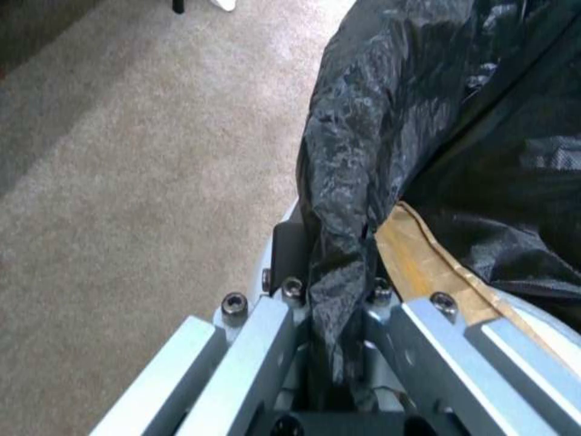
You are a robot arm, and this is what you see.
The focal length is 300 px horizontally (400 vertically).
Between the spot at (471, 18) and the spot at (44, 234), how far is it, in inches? Roughly 20.0in in a straight line.
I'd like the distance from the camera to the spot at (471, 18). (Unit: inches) Somewhere near 5.9in.
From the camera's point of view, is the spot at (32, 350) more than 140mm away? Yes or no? yes
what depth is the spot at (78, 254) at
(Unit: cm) Maybe 40.7cm.
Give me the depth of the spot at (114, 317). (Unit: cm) The spot at (114, 317) sits about 39.2cm away.
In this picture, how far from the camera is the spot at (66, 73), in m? Approximately 0.512m.
